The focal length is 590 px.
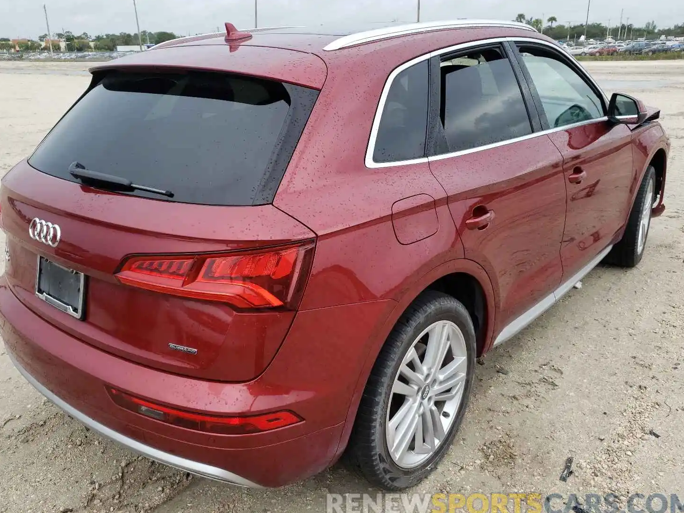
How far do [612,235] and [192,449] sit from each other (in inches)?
128

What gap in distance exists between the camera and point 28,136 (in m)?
10.8

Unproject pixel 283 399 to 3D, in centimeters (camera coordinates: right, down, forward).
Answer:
(-18, 44, 181)

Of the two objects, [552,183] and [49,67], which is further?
[49,67]

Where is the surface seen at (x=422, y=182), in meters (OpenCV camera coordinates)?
(0.29, -0.27, 2.19)

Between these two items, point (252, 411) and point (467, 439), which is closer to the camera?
point (252, 411)

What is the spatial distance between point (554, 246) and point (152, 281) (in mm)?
2159

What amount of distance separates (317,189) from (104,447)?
5.44 ft

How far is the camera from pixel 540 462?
8.48 feet

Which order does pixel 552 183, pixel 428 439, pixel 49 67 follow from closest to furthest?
pixel 428 439 < pixel 552 183 < pixel 49 67

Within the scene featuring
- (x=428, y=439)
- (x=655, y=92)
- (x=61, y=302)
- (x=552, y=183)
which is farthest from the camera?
(x=655, y=92)

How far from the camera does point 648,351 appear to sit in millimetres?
3463

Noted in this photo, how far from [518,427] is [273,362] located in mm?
1555

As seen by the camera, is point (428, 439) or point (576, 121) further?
point (576, 121)

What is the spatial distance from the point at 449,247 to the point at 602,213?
6.15ft

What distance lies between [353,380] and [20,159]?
828 cm

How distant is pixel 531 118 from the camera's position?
2987 mm

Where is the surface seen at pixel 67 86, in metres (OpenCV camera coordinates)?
(-10.46, -6.46, 22.54)

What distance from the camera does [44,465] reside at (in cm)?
255

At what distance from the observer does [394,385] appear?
2.22m

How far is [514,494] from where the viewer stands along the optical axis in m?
2.41

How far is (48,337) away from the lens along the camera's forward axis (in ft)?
6.87

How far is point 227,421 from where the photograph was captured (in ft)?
5.79
